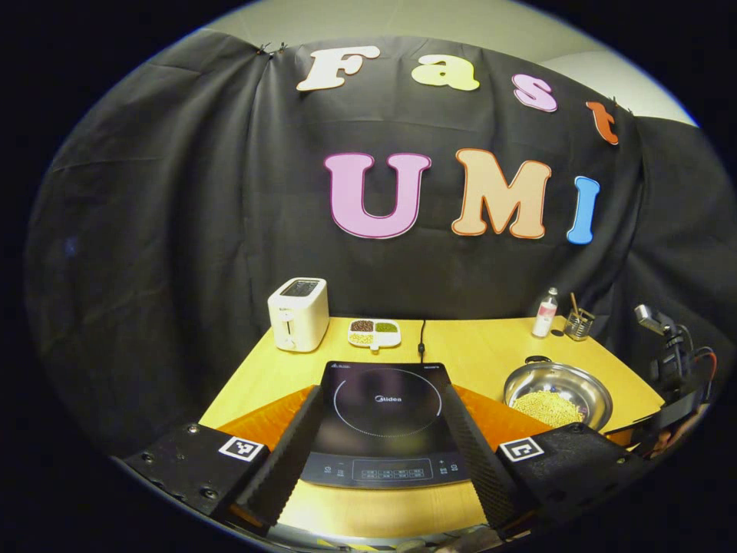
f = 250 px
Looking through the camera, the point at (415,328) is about seventy-three centimetres away.
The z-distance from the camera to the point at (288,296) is fifty-eight centimetres.
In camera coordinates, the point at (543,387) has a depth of forty centimetres.
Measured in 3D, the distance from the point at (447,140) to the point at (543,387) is seventy-nine centimetres.
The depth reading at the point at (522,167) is fifty-eight centimetres.
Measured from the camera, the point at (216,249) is sixty-seven centimetres away.
